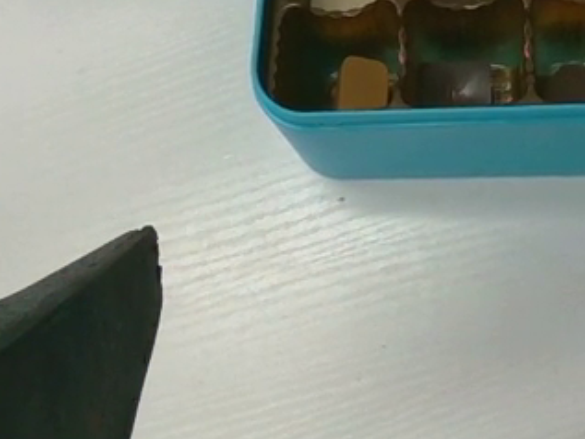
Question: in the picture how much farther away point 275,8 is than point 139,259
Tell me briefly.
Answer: by 133 millimeters

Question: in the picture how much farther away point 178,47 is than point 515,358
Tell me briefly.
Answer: by 72 millimeters

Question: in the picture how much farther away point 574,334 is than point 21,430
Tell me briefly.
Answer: by 168 millimeters

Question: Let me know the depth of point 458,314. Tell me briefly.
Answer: I'd estimate 281 millimeters.

